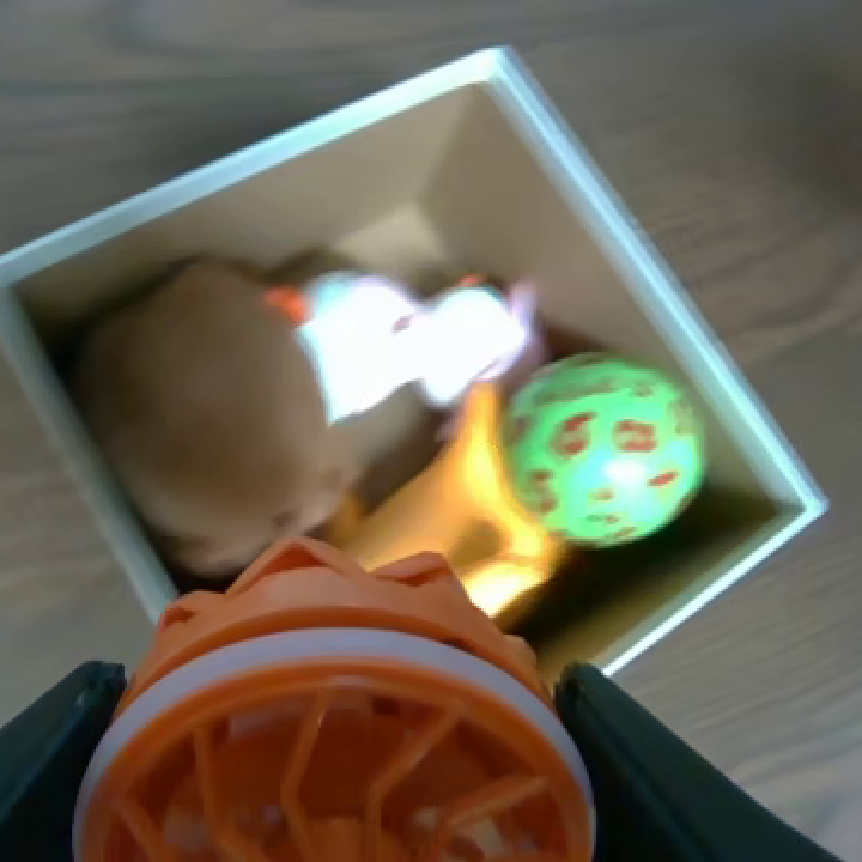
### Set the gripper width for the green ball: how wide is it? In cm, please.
Approximately 6.0 centimetres

